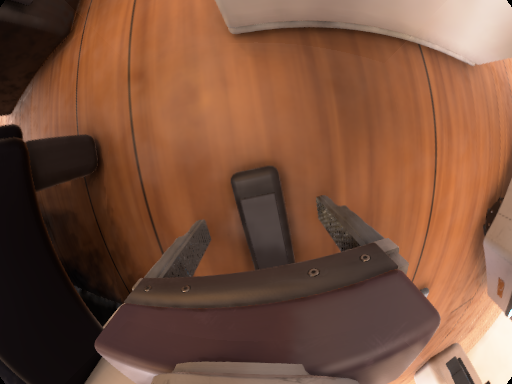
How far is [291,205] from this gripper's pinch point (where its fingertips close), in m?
0.041

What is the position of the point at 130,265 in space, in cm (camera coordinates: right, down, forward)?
(-21.1, 12.4, 25.5)

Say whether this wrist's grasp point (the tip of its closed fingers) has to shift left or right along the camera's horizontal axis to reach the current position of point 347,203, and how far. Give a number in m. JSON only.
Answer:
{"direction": "right", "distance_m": 0.098}

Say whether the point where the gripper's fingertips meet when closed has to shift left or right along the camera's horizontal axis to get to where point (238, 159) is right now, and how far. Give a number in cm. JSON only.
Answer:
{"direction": "left", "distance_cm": 2.4}

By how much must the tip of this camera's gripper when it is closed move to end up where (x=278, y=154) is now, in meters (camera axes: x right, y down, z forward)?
(0.018, -0.065, 0.007)

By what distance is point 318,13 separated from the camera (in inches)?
4.61

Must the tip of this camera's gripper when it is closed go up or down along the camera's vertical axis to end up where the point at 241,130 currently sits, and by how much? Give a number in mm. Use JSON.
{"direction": "up", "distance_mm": 90}

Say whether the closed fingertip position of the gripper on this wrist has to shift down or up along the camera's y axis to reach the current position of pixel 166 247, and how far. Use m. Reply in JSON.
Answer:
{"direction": "down", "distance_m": 0.049}

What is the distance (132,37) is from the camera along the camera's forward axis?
0.160m

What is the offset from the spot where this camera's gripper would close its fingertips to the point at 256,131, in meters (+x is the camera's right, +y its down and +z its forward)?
(-0.005, -0.088, 0.003)

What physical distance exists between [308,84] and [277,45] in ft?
0.181

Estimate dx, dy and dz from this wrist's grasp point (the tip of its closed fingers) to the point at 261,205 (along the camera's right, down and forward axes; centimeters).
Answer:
(0.0, -1.4, 0.1)

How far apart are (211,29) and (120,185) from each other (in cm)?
23.1

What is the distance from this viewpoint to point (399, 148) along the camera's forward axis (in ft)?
0.574

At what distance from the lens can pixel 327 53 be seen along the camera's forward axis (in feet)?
0.512

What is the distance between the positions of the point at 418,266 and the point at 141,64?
1.640 ft

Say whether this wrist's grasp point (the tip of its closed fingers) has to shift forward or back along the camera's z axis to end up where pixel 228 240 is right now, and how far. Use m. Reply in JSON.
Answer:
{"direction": "forward", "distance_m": 0.038}

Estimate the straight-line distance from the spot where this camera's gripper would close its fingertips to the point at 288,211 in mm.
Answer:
38

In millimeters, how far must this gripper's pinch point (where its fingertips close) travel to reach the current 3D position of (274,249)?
39

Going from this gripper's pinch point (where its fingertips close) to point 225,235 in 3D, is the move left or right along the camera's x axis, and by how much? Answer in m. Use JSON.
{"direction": "left", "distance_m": 0.042}
